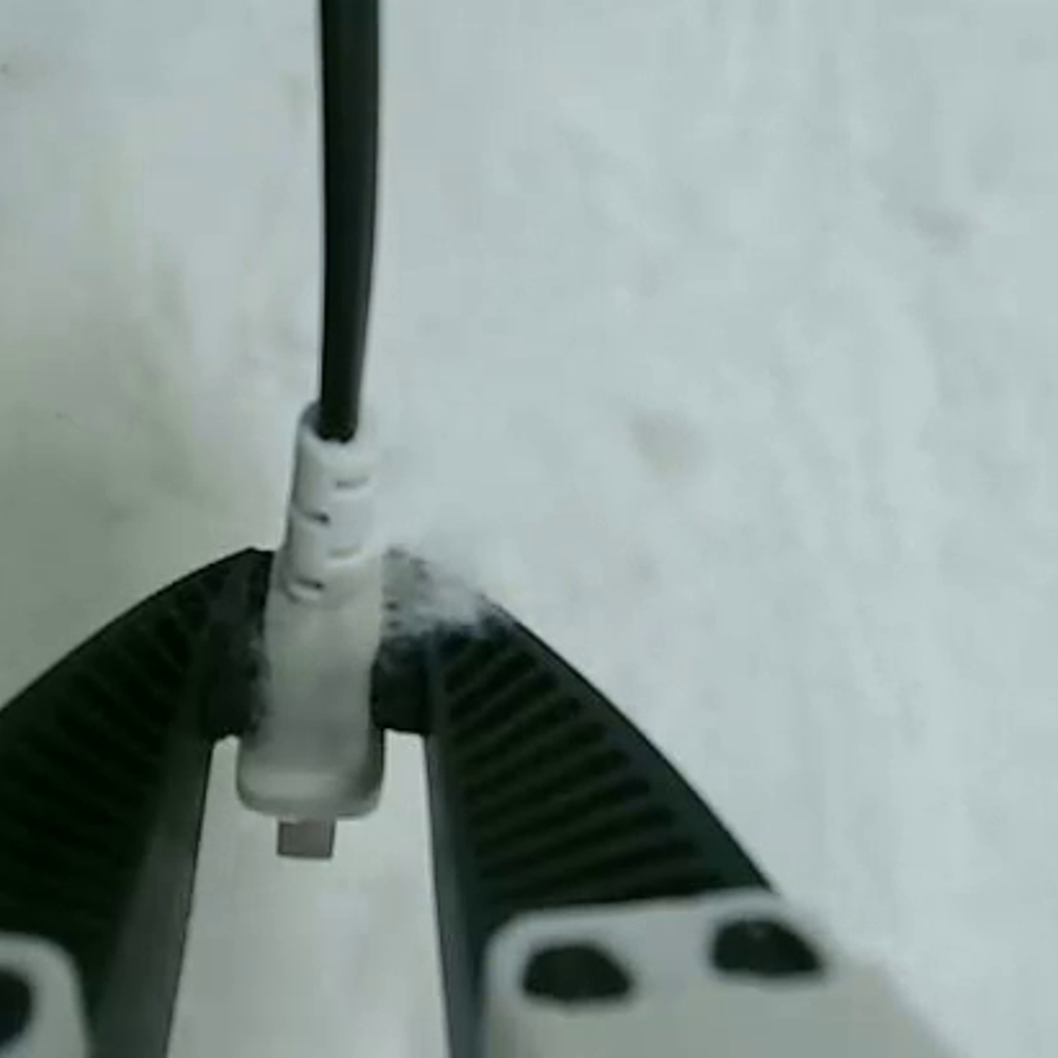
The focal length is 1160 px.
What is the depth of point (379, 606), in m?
0.121
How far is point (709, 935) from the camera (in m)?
0.078
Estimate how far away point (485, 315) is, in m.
0.169
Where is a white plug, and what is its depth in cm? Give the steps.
Pixel: (315, 750)
Edges: (263, 619), (382, 619)
Size in the image = 382 − 263 = 119 px
True size ≈ 1.2 cm
Depth = focal length × true size / size in the image = 1160 × 1.2 / 119 = 11.7 cm
